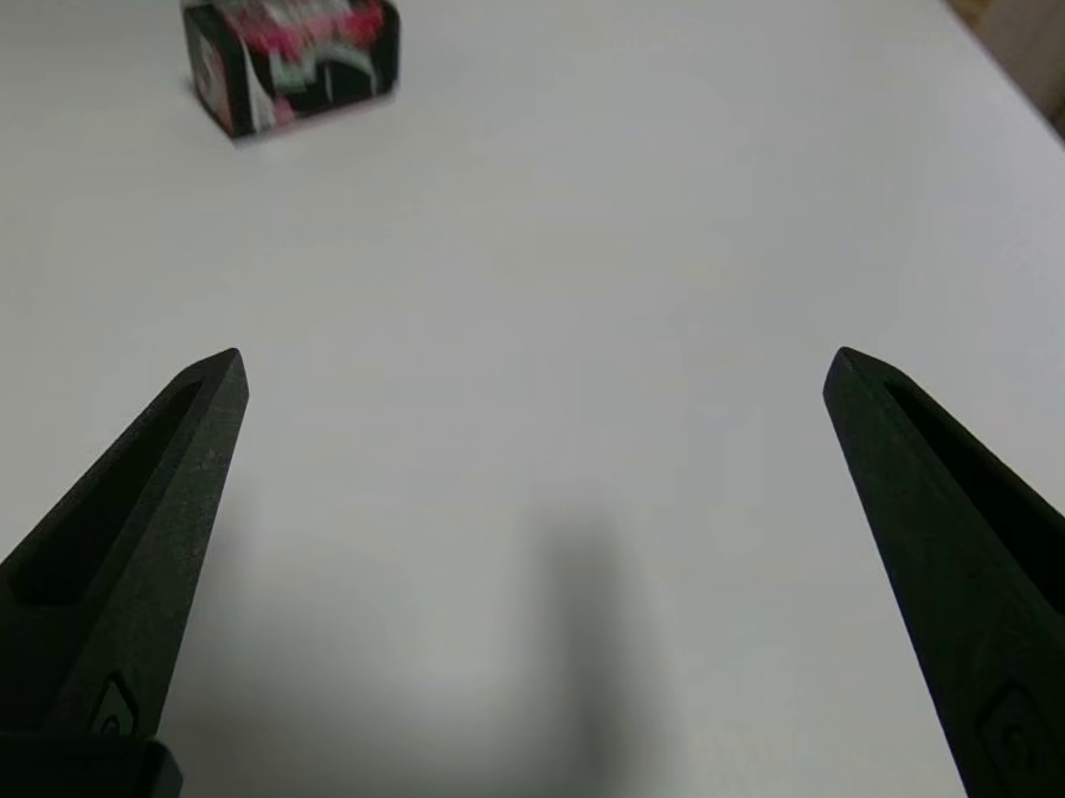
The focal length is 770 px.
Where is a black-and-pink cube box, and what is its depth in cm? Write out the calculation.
Location: (295, 32)
Edges: (192, 68), (399, 16)
Size in pixels = √((399 - 192)² + (68 - 16)²) = 213 px
Actual size ≈ 8.4 cm
Distance from the camera = focal length · actual size / size in pixels = 770 · 8.4 / 213 = 30.4 cm
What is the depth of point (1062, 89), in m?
1.144
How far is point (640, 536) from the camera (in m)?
0.219
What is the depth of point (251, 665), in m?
0.187
